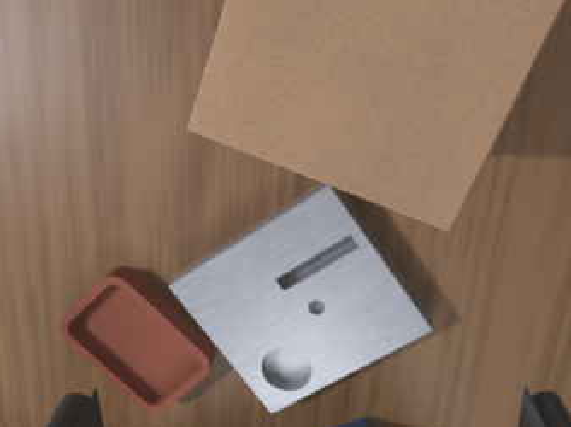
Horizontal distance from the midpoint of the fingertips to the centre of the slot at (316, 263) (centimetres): 2.7
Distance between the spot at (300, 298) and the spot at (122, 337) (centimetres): 11.1
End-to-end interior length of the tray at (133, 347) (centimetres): 6.9
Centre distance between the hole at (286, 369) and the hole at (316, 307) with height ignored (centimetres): 4.3
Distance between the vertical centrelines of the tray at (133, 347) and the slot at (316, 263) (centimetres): 11.8
